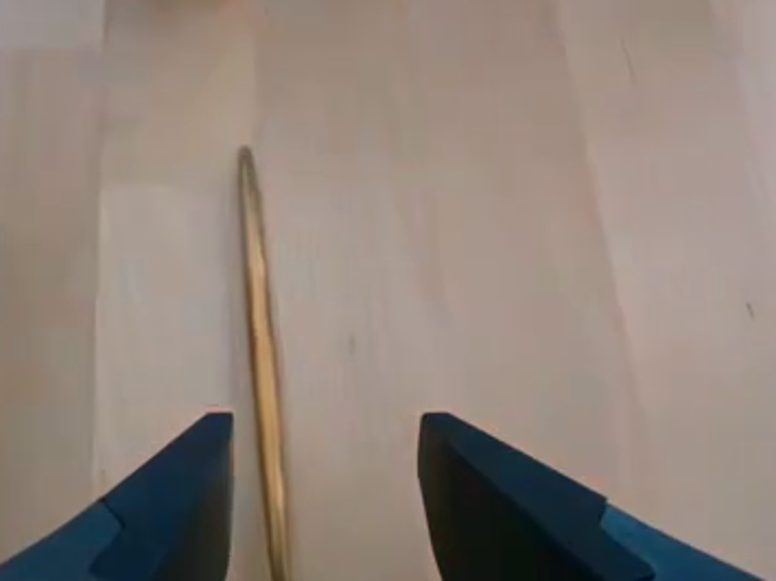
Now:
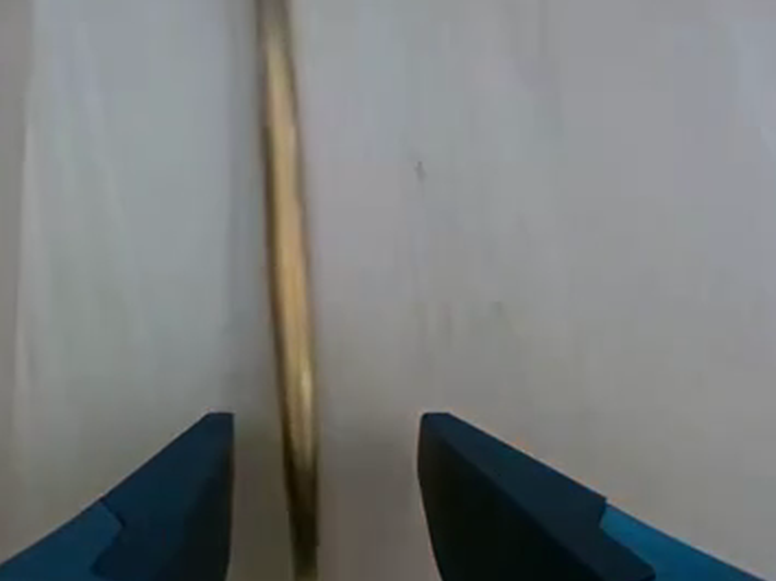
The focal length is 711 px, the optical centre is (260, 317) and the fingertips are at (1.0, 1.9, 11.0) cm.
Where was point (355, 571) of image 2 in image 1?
out of view
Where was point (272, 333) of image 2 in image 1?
[256, 442]
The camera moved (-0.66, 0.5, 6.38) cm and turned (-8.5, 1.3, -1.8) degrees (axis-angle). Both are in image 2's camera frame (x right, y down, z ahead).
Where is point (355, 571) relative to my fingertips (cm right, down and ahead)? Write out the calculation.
In image 1: out of view, so can't triangulate
Depth by eye ≈ 10.9 cm
Right of the camera = (x − centre x) × depth ÷ focal length = (355 − 260) × 10.9 ÷ 711 = 1.5 cm
Down from the camera = (y − centre y) × depth ÷ focal length = (571 − 317) × 10.9 ÷ 711 = 3.9 cm
Offset = (right, down, depth) − fingertips = (1.5, 3.9, 10.9) − (1.0, 1.9, 11.0) = (0.5, 2.0, -0.1) cm
Between the fingers? no
